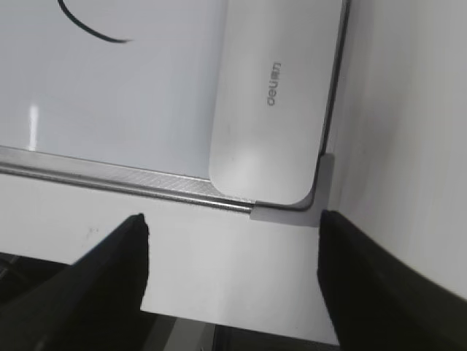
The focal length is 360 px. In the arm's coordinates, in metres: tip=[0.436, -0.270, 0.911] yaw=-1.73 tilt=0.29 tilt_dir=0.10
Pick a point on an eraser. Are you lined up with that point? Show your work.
Eraser: pixel (270, 102)
Spot straight below the gripper: (240, 183)
Gap right in the picture: about 0.016 m
Gap up in the picture: about 0.046 m
Picture right, in the arm's axes = (cos(yaw), sin(yaw)) = (cos(-1.73), sin(-1.73)) = (-0.159, -0.987)
Picture up, in the arm's axes = (-sin(yaw), cos(yaw)) = (0.987, -0.159)
Move = gap right * picture right + gap up * picture up = 0.016 * (-0.159, -0.987) + 0.046 * (0.987, -0.159) = (0.043, -0.023) m
Target = tip + move = (0.436, -0.270) + (0.043, -0.023) = (0.479, -0.293) m
Length of the move = sqrt(0.043^2 + (-0.023)^2) = 0.049 m
Lined up (within 0.02 m)? 0.049 >= 0.02, so no
